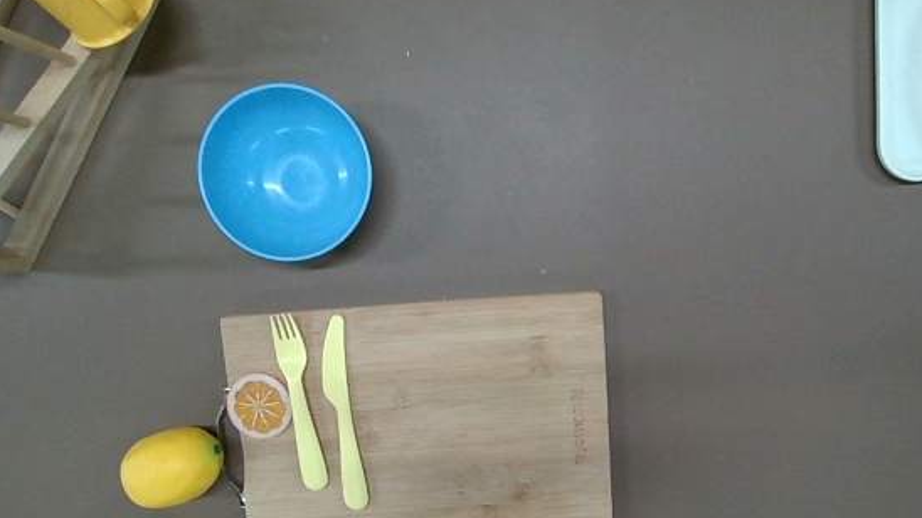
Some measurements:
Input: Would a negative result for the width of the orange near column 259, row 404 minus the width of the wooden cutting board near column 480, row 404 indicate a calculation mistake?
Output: No
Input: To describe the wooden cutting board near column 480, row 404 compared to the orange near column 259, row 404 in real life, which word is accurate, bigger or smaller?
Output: Bigger
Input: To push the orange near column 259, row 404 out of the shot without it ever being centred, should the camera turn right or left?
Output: Right
